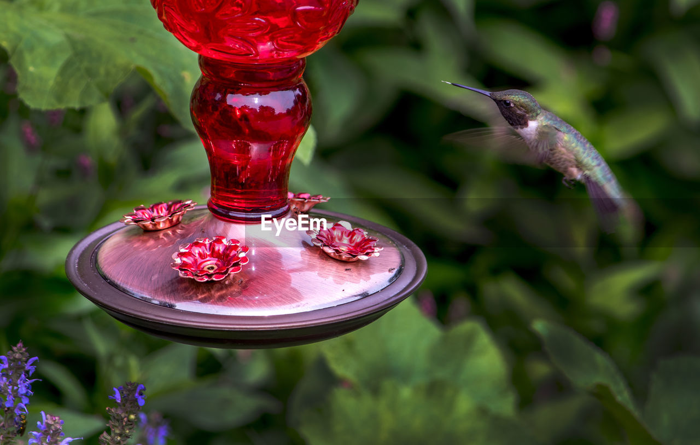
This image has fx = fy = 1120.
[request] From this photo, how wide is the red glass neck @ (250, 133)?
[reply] roughly 4.7 centimetres
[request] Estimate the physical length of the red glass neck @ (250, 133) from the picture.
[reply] roughly 7.0 centimetres
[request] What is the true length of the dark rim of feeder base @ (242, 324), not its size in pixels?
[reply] roughly 13.6 centimetres
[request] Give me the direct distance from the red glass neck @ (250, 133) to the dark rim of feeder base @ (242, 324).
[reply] roughly 9.7 centimetres
